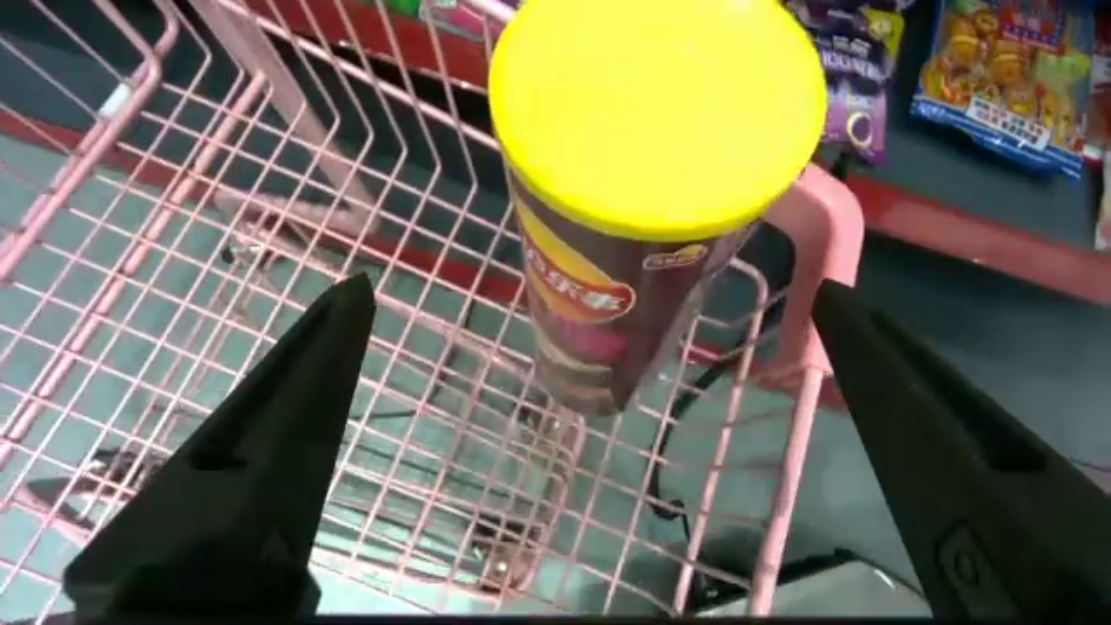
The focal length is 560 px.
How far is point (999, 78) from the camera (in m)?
0.493
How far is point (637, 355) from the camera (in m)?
0.196
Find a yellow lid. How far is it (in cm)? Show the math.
Position in the image: (657, 94)
Edges: (493, 120), (821, 120)
Span in the image = 821 - 493 = 328 px
Physical span ≈ 6.9 cm
Depth = focal length * physical span / span in the image = 560 * 6.9 / 328 = 11.8 cm
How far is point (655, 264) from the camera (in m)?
0.130
